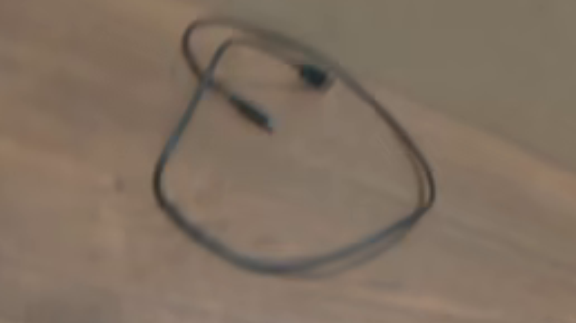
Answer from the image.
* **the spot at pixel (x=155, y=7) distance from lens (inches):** 24.6
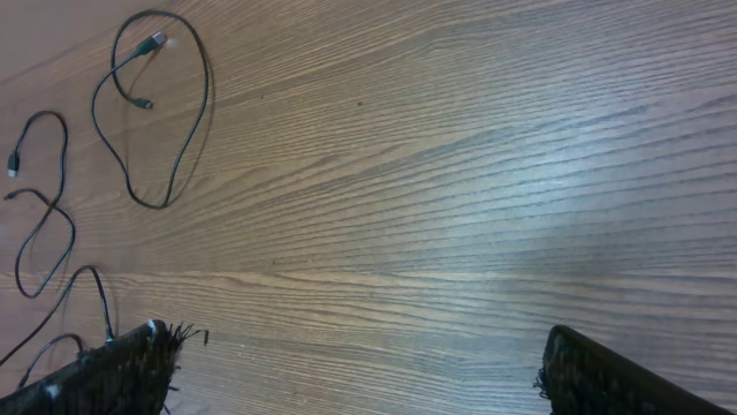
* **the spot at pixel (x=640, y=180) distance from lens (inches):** 10.6
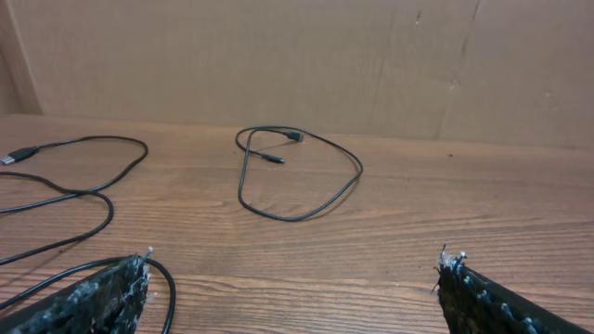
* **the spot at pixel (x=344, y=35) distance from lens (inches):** 21.5
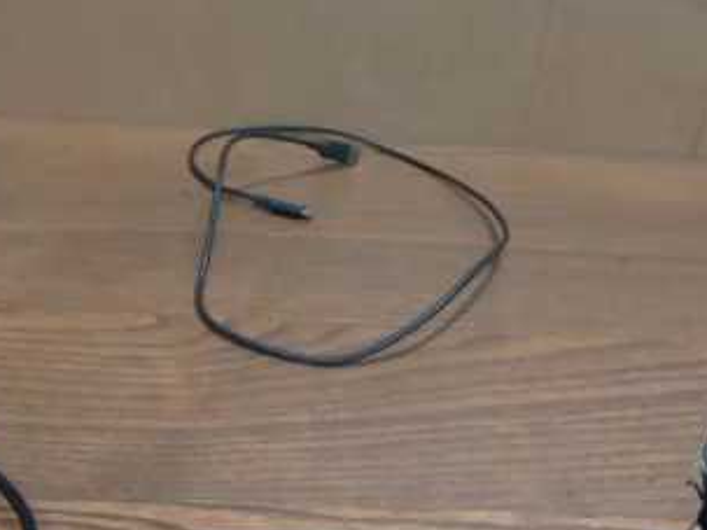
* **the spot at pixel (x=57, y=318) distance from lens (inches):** 15.6
